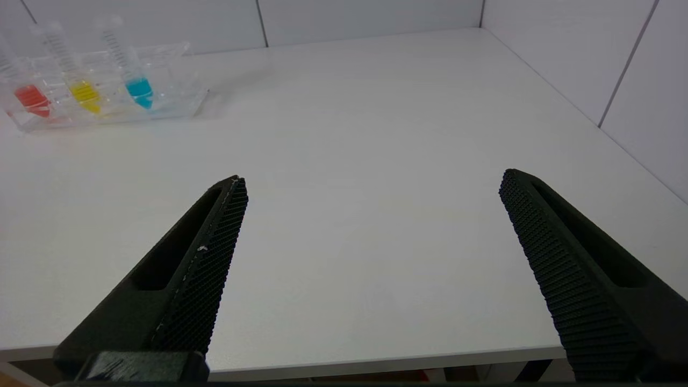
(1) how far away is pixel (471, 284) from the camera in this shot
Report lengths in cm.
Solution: 26.6
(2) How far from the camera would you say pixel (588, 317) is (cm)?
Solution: 7.5
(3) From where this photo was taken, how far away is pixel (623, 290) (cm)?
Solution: 7.1
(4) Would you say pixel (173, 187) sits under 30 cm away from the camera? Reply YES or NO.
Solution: NO
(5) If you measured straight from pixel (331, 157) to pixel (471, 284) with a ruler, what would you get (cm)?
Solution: 20.9
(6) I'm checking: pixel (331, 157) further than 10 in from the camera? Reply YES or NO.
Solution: YES
